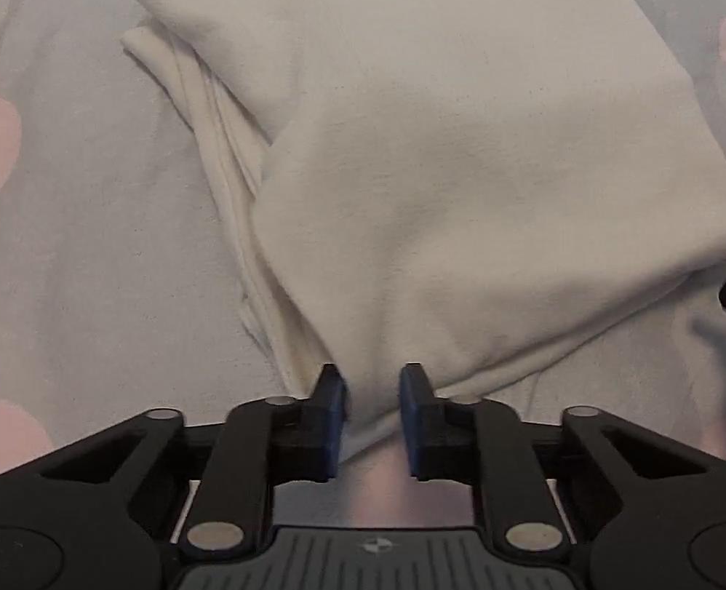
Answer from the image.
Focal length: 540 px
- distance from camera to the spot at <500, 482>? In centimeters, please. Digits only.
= 7.7
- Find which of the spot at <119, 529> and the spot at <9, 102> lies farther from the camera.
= spot at <9, 102>
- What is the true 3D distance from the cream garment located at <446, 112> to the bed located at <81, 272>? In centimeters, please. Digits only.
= 15.6
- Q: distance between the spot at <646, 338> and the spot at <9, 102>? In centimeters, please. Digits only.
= 32.3
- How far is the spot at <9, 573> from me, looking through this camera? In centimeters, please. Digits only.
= 4.9
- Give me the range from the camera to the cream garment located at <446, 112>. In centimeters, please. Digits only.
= 18.4
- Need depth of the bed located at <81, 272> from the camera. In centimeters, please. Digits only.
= 20.1
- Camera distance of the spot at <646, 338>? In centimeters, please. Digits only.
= 21.6
